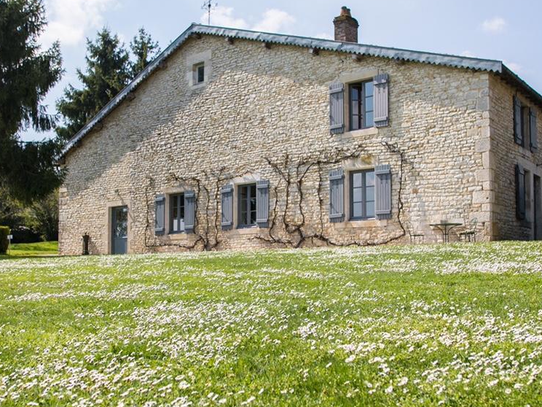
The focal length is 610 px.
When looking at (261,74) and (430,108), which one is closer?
(430,108)

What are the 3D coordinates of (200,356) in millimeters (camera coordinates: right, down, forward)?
(-659, 1429, 5583)

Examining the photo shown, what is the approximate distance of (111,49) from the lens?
135 feet

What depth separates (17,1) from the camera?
26.9 metres

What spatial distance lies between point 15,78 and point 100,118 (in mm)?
4090

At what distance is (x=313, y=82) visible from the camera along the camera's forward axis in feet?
70.5

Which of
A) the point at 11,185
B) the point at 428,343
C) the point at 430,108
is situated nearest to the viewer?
the point at 428,343

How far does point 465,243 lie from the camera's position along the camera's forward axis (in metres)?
16.5

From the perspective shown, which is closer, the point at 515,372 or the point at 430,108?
the point at 515,372

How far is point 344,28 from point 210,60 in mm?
5374

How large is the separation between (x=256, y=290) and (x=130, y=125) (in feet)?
61.5

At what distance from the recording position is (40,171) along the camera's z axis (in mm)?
27065

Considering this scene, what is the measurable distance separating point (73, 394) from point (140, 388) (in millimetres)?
520

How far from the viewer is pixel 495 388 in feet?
13.9

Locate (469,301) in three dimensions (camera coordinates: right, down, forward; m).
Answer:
(2.50, 1.24, 7.61)

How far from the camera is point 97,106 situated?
40044 millimetres

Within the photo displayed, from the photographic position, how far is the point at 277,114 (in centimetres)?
2223

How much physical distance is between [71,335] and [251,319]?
207 centimetres

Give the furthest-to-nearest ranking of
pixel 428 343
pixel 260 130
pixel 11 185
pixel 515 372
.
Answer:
pixel 11 185 > pixel 260 130 > pixel 428 343 > pixel 515 372

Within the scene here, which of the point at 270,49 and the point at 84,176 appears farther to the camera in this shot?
the point at 84,176

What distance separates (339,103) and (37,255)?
52.8 feet

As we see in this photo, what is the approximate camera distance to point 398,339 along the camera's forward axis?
576 centimetres

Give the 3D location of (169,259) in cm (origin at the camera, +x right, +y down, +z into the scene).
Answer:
(-283, 155, 1672)
